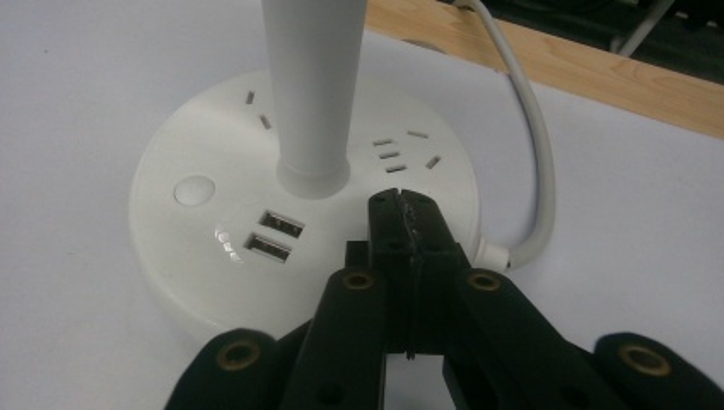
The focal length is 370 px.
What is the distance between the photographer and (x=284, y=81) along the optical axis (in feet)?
0.29

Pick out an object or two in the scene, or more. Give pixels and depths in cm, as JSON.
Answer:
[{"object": "stem", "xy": [311, 84], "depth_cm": 8.5}, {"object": "round button", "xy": [195, 188], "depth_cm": 11.7}]

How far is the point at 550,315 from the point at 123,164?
0.592 feet

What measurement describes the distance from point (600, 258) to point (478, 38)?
0.19 metres

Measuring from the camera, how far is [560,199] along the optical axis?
0.17 m

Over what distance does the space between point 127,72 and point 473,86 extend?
0.18 meters

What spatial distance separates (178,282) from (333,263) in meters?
0.04

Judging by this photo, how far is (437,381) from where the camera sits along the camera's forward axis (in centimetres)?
12.1

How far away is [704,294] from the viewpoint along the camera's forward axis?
0.15 metres

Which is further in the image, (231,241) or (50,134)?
(50,134)

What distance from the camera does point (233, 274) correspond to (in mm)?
104

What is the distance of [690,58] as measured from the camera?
57.63 inches

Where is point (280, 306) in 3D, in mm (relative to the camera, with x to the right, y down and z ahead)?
(-22, 28, 100)

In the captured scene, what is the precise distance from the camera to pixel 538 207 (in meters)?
0.16

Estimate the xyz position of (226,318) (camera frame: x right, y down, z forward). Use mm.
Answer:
(-36, 30, 97)

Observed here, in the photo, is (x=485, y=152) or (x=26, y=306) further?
(x=485, y=152)

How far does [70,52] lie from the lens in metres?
0.19

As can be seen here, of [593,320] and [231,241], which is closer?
[231,241]
